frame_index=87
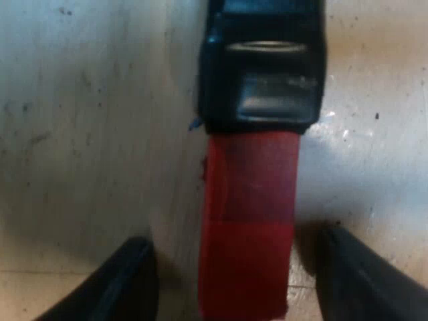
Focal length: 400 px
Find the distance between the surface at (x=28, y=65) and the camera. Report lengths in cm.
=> about 10.2 centimetres
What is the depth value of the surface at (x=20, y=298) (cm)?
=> about 12.2 centimetres
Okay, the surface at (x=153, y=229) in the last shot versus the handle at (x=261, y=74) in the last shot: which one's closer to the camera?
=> the handle at (x=261, y=74) in the last shot
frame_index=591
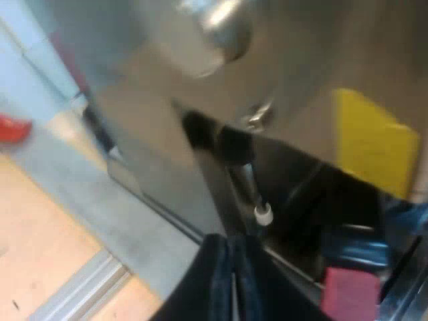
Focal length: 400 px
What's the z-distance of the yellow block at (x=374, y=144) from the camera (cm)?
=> about 12.8 centimetres
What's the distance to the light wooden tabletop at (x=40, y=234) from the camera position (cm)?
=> about 43.2 centimetres
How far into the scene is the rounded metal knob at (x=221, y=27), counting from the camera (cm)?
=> about 12.3 centimetres
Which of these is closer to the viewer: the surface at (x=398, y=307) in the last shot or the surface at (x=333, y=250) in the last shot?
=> the surface at (x=333, y=250) in the last shot
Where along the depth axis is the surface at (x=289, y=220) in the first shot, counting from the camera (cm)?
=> about 9.9 centimetres
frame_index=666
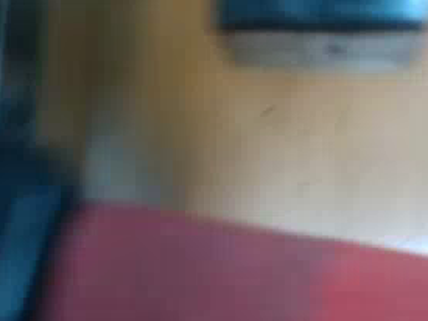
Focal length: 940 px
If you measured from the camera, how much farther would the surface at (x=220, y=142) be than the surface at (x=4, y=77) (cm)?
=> about 4.6 centimetres
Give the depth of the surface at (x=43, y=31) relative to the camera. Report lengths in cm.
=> about 25.3 centimetres
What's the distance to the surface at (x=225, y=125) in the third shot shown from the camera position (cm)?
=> about 28.4 centimetres
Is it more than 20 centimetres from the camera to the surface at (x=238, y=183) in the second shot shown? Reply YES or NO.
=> YES
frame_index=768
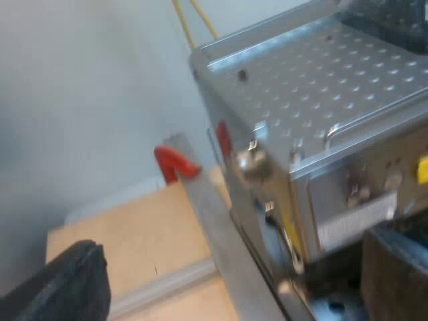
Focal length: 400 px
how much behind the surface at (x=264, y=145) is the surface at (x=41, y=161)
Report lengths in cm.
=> about 56.3 centimetres
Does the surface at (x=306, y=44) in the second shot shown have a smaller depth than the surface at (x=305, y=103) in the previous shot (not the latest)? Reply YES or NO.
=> YES
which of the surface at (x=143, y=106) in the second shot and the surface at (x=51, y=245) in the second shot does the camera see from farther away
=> the surface at (x=51, y=245) in the second shot
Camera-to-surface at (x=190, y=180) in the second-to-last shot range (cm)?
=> about 28.1 centimetres
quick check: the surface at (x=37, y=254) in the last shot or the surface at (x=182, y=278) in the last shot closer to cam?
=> the surface at (x=182, y=278) in the last shot
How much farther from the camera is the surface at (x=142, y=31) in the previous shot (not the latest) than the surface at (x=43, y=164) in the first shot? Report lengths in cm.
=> 18.3 centimetres
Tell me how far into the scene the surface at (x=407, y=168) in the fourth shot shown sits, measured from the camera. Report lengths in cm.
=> about 31.7 centimetres
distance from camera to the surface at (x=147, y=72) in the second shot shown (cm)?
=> about 20.1 centimetres
